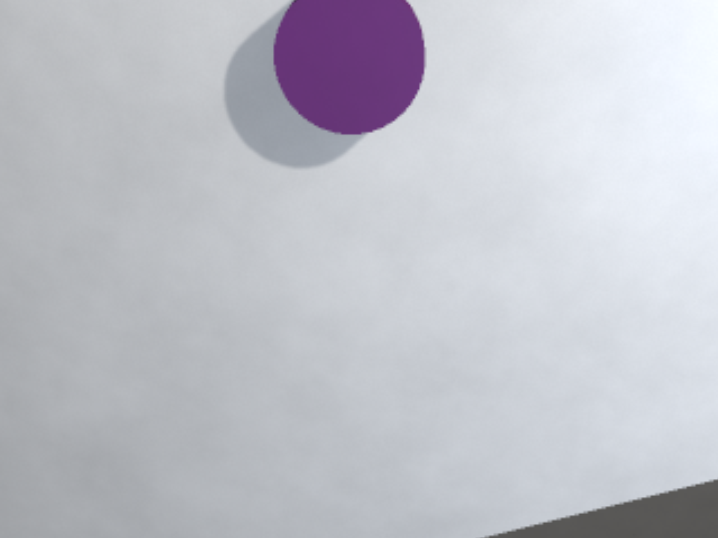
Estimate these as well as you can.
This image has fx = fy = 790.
<question>Tell me how far into the scene the spot at pixel (337,223) sits, measured from the camera. In inches, please. A rough figure will do.</question>
<answer>Approximately 13 inches</answer>
<question>Estimate the depth separation of the spot at pixel (137,487) relative to the spot at pixel (680,66). In inches, please. A rough figure will do.</question>
<answer>Approximately 5 inches</answer>
<question>Which has the lower depth value, the cap located at (348,54) or the spot at pixel (369,362)?</question>
<answer>The cap located at (348,54)</answer>
<question>From this vantage point, how far off is the spot at pixel (48,205) in inches? A rough figure will do.</question>
<answer>Approximately 14 inches</answer>
